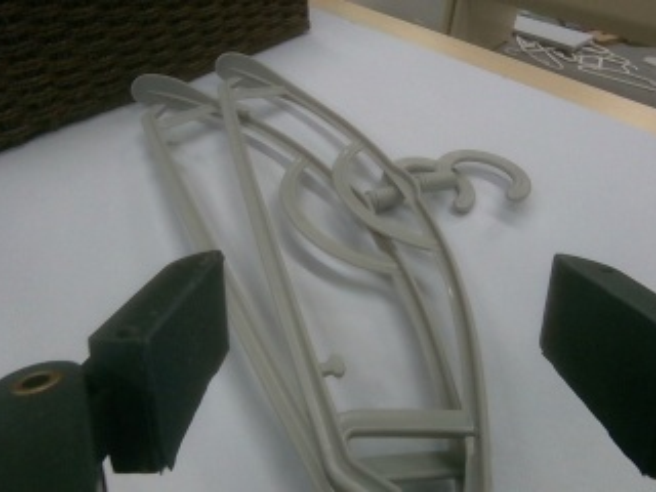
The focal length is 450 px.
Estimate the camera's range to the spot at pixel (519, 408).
Around 7.9 inches
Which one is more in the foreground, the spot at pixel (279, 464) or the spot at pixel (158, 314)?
The spot at pixel (158, 314)
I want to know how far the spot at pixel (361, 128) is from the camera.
Around 14.2 inches
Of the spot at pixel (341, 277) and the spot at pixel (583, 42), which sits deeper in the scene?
The spot at pixel (583, 42)
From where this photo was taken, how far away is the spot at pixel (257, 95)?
Around 14.8 inches
